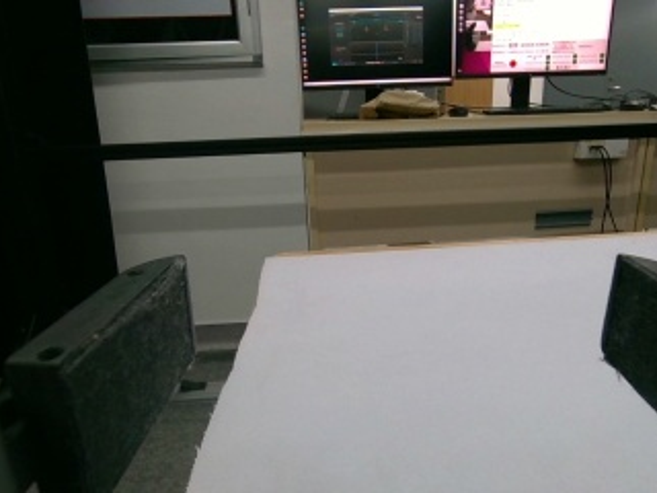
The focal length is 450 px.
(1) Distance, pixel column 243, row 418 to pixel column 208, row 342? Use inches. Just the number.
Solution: 54.9
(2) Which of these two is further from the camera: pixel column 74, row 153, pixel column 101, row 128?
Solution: pixel column 101, row 128
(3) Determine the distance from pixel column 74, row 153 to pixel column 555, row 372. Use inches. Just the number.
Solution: 45.4
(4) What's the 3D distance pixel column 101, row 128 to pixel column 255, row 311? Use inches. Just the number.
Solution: 48.5
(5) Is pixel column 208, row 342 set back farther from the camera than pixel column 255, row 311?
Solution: yes
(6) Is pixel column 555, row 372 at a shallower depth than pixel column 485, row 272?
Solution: yes
